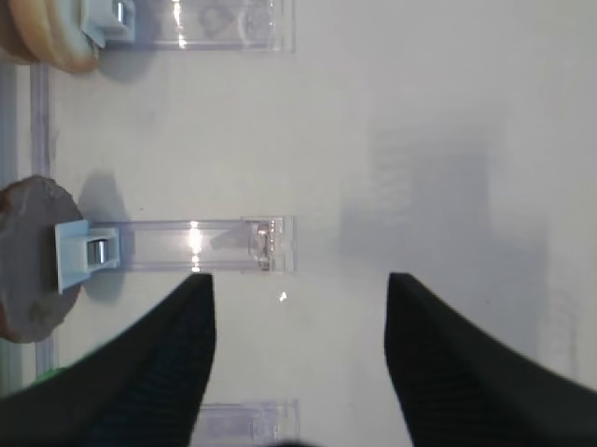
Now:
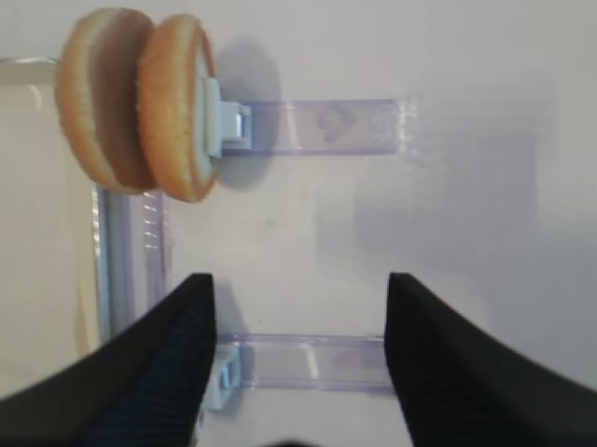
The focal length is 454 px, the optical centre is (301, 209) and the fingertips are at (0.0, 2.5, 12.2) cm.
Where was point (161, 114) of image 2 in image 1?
out of view
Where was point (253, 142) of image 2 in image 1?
[136, 36]
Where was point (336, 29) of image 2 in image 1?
out of view
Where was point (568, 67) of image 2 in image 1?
out of view
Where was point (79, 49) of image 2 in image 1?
out of view
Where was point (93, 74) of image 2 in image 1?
out of view
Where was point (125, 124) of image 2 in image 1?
out of view
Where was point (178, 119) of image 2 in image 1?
out of view
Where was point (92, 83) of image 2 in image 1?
out of view
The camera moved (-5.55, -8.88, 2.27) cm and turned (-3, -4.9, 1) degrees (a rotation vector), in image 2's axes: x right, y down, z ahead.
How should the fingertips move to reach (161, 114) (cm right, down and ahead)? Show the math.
Same point in image 1: out of view, so can't triangulate
Depth by eye ≈ 19.7 cm
Right of the camera = (x - centre x) × depth / focal length = (161 - 301) × 19.7 / 454 = -6.1 cm
Down from the camera = (y - centre y) × depth / focal length = (114 - 209) × 19.7 / 454 = -4.1 cm
From the fingertips = (right, down, depth) - fingertips = (-6.1, -4.1, 19.7) - (0.0, 2.5, 12.2) = (-6.1, -6.6, 7.5) cm
Would closing now pinch that exact spot? no
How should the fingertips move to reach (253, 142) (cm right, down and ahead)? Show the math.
Same point in image 1: (136, 36)
Lens distortion: small
With the camera's turn undone = (136, 36) rotated by (3, 4.9, -1) degrees = (173, 16)
Disparity in y = 16 - 142 = -126 px
Pixels from centre = 16 - 209 = -193 px
Depth = (focal length × move down - pixels from centre × move ahead) / disparity = (454 × (-8.88) - (-193) × 2.27) / (-126) = (-4031.52 - (-438.11)) / (-126) = -3593.41 / (-126) = 28.5 cm
Right of the camera = (x - centre x) × depth / focal length = (253 - 301) × 28.5 / 454 = -3.0 cm
Down from the camera = (y - centre y) × depth / focal length = (142 - 209) × 28.5 / 454 = -4.2 cm
From the fingertips = (right, down, depth) - fingertips = (-3.0, -4.2, 28.5) - (0.0, 2.5, 12.2) = (-3.0, -6.7, 16.3) cm
Would closing now pinch that exact spot? no
